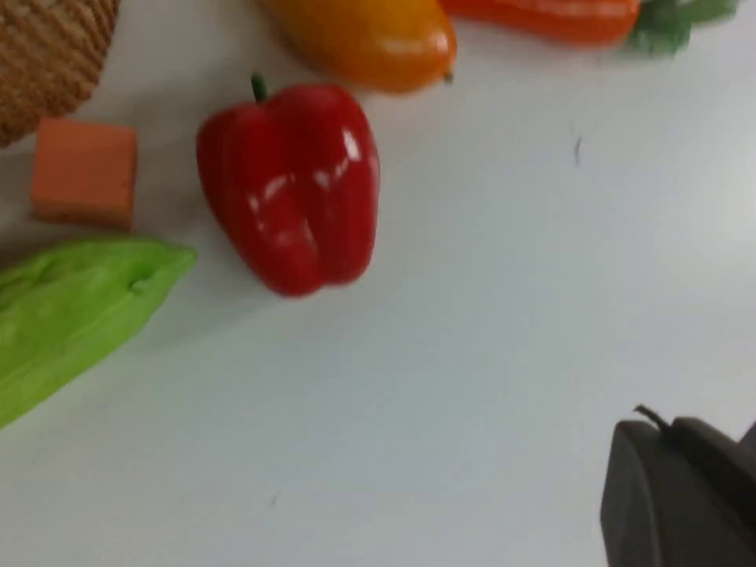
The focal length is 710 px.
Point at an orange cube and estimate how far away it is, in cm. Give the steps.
Location: (84, 160)
Edges: (79, 223), (90, 124)
Span in pixels = sqrt((90 - 79)^2 + (223 - 124)^2) = 100 px
True span ≈ 4.1 cm
Distance = focal length * true span / span in pixels = 710 * 4.1 / 100 = 29.1 cm
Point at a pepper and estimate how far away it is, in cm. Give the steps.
Location: (284, 148)
Edges: (269, 98), (322, 286)
Span in pixels = sqrt((322 - 269)^2 + (286 - 98)^2) = 195 px
True span ≈ 7.8 cm
Distance = focal length * true span / span in pixels = 710 * 7.8 / 195 = 28.4 cm
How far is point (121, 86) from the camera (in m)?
0.33
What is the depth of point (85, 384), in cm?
29.4
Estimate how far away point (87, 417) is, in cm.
29.2
